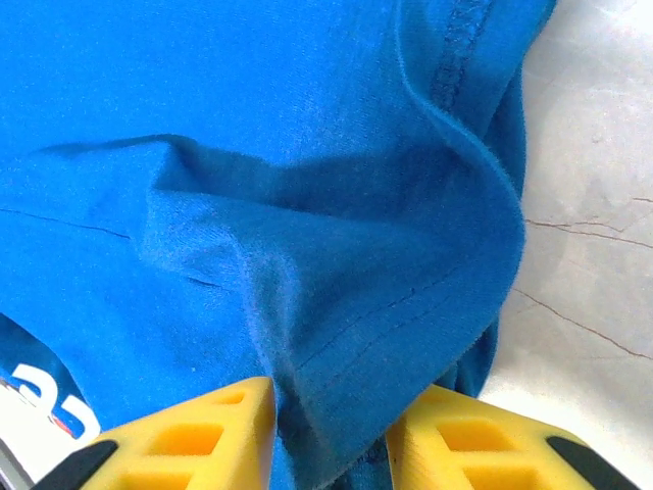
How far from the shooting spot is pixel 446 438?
7.1cm

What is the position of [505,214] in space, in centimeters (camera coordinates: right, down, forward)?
(4.1, -0.7, 8.9)

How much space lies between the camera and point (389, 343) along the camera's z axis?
0.257ft

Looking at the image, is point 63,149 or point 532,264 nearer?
point 532,264

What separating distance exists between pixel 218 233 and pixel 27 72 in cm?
14.2

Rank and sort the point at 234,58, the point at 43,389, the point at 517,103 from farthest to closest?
1. the point at 43,389
2. the point at 234,58
3. the point at 517,103

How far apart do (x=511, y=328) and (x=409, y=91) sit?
66mm

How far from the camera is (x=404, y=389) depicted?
2.86 inches

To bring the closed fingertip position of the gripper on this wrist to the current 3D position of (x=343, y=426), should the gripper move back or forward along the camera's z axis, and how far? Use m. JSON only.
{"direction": "back", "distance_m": 0.020}

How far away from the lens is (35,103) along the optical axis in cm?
18.0

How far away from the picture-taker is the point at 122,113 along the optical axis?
155 mm

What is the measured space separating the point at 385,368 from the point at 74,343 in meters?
0.17

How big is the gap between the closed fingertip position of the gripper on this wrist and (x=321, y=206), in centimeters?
5.2

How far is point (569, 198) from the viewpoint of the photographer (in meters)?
0.10

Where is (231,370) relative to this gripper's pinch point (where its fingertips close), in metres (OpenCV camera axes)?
(-0.032, 0.006, 0.041)

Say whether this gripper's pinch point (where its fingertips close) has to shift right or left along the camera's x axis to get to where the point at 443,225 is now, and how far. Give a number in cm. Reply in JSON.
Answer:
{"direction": "right", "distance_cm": 2.8}

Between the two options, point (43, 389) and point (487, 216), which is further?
point (43, 389)

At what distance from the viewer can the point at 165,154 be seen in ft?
0.47

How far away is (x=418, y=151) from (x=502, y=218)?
0.087 ft

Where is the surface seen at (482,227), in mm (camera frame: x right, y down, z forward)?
(37, -4, 92)

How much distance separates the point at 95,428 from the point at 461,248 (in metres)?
0.22

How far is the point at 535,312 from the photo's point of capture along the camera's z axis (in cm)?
10.2

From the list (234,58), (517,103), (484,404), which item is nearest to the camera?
(484,404)

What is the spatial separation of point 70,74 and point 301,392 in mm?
165

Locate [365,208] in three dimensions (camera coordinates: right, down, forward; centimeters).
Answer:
(1.2, -1.0, 11.0)

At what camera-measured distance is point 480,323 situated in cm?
7.8

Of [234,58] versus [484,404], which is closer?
[484,404]
